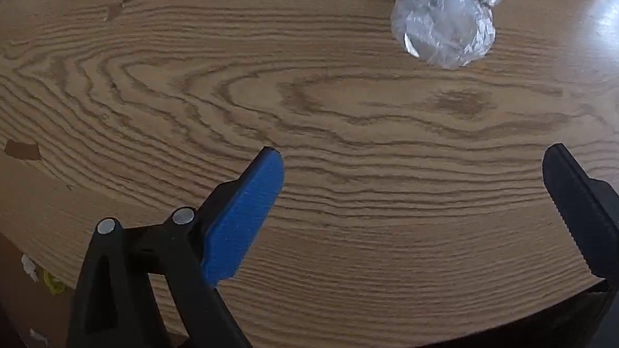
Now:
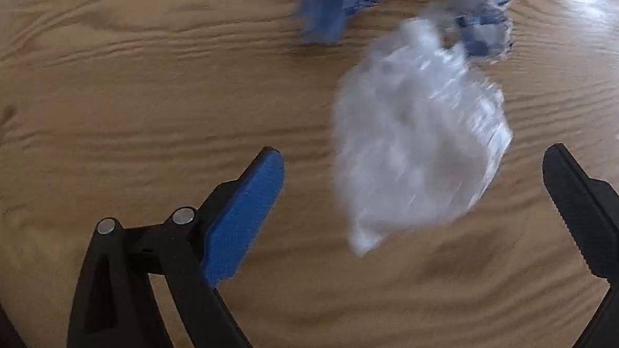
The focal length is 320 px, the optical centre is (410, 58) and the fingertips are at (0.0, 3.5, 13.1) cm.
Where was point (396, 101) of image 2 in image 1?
out of view
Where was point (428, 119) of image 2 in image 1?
[445, 5]
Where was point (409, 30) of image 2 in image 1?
out of view
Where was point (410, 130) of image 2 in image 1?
[435, 8]
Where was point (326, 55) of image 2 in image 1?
out of view
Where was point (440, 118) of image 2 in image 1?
[452, 5]
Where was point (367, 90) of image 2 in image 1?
out of view
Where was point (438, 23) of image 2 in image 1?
out of view
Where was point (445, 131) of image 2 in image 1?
[454, 11]
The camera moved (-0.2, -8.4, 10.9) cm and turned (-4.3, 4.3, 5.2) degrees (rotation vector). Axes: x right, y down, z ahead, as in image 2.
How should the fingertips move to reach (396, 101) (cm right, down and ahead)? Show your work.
In image 1: out of view, so can't triangulate
Depth by eye ~ 13.4 cm
Right of the camera = (x - centre x) * depth / focal length = (396 - 410) * 13.4 / 320 = -0.6 cm
Down from the camera = (y - centre y) * depth / focal length = (101 - 58) * 13.4 / 320 = 1.8 cm
From the fingertips = (right, down, depth) - fingertips = (-0.6, 1.8, 13.4) - (0.0, 3.5, 13.1) = (-0.6, -1.7, 0.3) cm
Would the fingertips close on that exact spot? maybe
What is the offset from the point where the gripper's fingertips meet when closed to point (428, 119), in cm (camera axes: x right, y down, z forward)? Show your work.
In image 1: (445, 5)
Lens distortion: small
Without the rotation = (445, 5) rotated by (4.3, -4.3, -5.2) degrees = (415, -22)
Parallax in y = -22 - 119 = -141 px
Pixels from centre = -22 - 58 = -80 px
Depth = (focal length * move down - pixels from centre * move ahead) / parallax = (320 * (-8.4) - (-80) * 10.9) / (-141) = (-2688 - (-872)) / (-141) = -1816 / (-141) = 12.9 cm
Right of the camera = (x - centre x) * depth / focal length = (428 - 410) * 12.9 / 320 = 0.7 cm
Down from the camera = (y - centre y) * depth / focal length = (119 - 58) * 12.9 / 320 = 2.5 cm
From the fingertips = (right, down, depth) - fingertips = (0.7, 2.5, 12.9) - (0.0, 3.5, 13.1) = (0.7, -1.0, -0.2) cm
Would the fingertips close on that exact spot? yes
